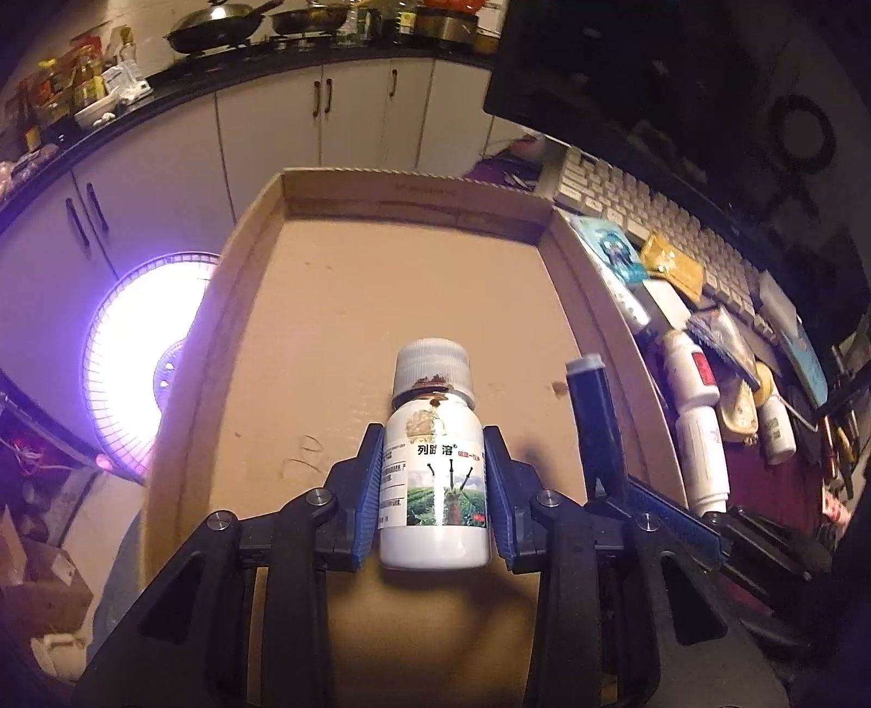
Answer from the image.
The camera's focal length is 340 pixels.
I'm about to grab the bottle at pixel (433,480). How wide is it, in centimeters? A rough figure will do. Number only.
3

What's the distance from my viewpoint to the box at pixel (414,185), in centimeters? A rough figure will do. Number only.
21

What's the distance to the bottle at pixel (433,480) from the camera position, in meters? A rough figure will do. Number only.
0.09

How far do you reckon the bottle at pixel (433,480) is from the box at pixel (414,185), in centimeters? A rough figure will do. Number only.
19

